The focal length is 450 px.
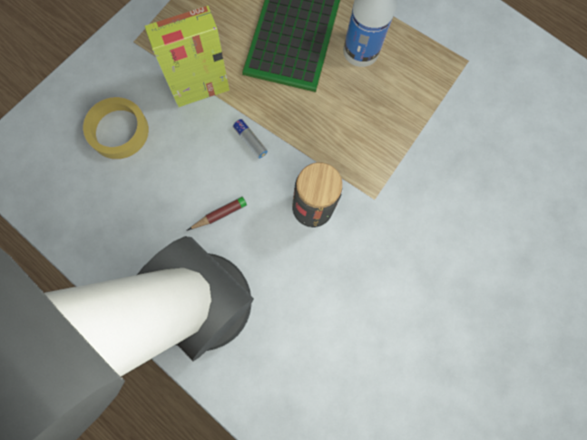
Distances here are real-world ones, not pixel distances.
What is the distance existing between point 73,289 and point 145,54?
0.566 metres

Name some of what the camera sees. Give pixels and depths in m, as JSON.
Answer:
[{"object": "keyboard", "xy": [298, 20], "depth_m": 0.784}, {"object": "jar", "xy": [317, 194], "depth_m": 0.597}, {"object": "box", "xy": [190, 55], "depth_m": 0.641}]

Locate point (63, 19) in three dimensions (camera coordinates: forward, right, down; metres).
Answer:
(1.617, -0.834, -0.727)

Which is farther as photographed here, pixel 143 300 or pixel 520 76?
pixel 520 76

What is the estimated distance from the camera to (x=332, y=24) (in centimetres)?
78.8

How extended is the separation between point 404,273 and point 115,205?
471 mm

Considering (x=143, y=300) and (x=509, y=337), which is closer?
(x=143, y=300)

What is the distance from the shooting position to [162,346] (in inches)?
16.45

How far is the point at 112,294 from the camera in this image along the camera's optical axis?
35.8cm

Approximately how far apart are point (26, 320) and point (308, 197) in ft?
1.307

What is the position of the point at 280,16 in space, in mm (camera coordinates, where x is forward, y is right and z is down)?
(785, -22, -352)

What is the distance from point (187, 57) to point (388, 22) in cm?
30.6

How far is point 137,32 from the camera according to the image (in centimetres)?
78.9

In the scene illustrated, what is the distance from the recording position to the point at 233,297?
0.541 m

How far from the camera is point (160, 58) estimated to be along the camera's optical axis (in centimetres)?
62.1

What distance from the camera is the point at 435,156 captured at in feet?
2.466

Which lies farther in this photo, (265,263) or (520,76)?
(520,76)

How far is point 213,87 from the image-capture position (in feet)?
2.425
